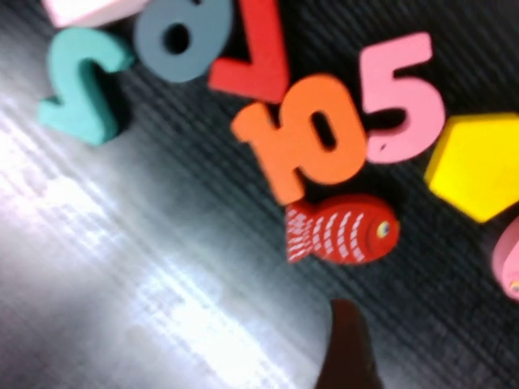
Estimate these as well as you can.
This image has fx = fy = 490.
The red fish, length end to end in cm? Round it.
4 centimeters
